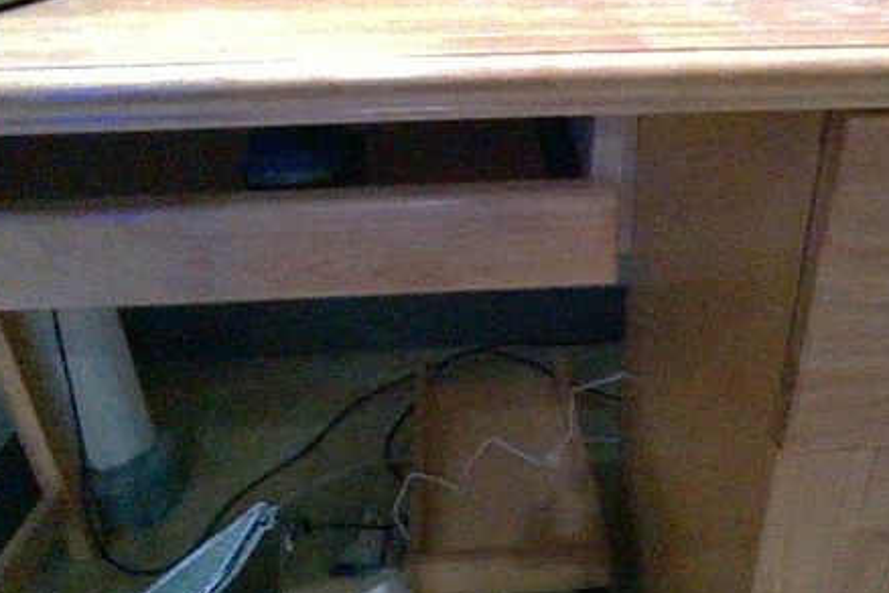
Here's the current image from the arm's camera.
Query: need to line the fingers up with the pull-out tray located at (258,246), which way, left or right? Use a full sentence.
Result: The side of the gripper that the pull-out tray located at (258,246) is on is the left.
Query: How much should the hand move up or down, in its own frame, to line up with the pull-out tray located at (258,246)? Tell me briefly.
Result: The gripper should go 6.9 cm down.
